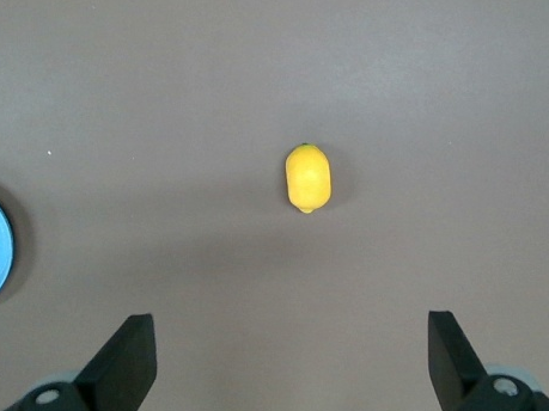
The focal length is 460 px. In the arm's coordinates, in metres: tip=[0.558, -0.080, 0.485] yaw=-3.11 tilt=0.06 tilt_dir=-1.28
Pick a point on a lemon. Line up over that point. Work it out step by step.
Lemon: pixel (307, 165)
Where the gripper would land: (315, 178)
Error right in the picture ≈ -0.010 m
Error up in the picture ≈ 0.017 m
Picture right, in the arm's axes = (cos(yaw), sin(yaw)) = (cos(-3.11), sin(-3.11)) = (-1.000, -0.032)
Picture up, in the arm's axes = (-sin(yaw), cos(yaw)) = (0.032, -1.000)
Move = error right × picture right + error up × picture up = -0.010 × (-1.000, -0.032) + 0.017 × (0.032, -1.000) = (0.011, -0.017) m
New position = tip + move = (0.558, -0.080) + (0.011, -0.017) = (0.569, -0.097) m
Length of the move = √(0.011² + (-0.017)²) = 0.02025 m
Lined up already (within 0.02 m)? 0.02025 ≥ 0.02, so no
